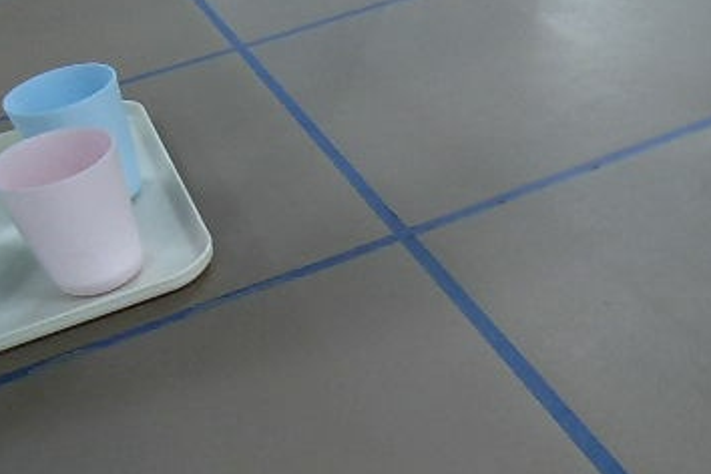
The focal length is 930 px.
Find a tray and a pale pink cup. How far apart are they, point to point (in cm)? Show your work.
Tray: pixel (25, 308), depth ≈ 58.0 cm
Pale pink cup: pixel (61, 187), depth ≈ 52.1 cm
Difference across the image ≈ 7.8 cm
Depth difference = 58.0 - 52.1 = 5.9 cm
Straight-line distance = sqrt(difference across the image^2 + depth difference^2) = sqrt(7.8^2 + 5.9^2) = 9.8 cm
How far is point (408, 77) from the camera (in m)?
0.771
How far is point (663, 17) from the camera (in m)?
0.790
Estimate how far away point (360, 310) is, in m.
0.533
